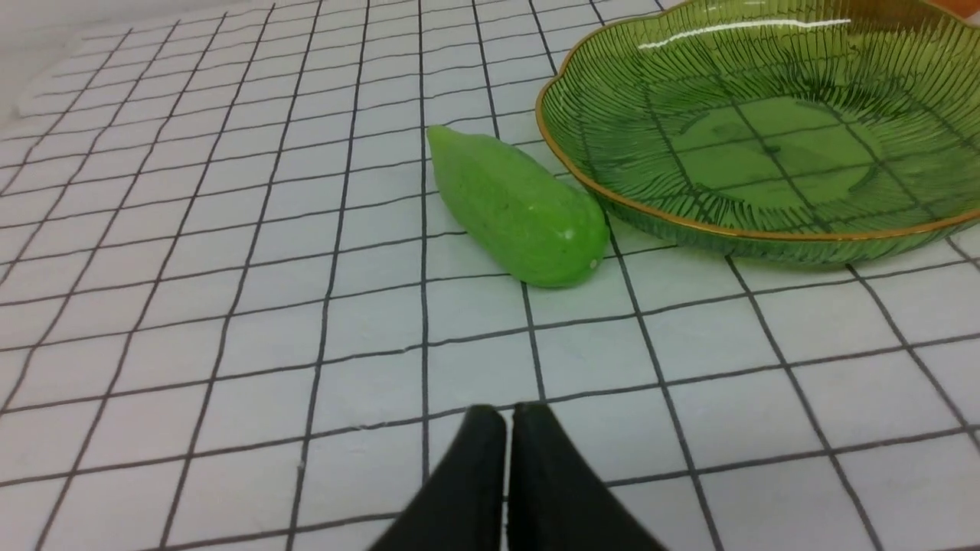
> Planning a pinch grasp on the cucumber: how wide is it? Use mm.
48 mm
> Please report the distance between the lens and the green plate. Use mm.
404 mm
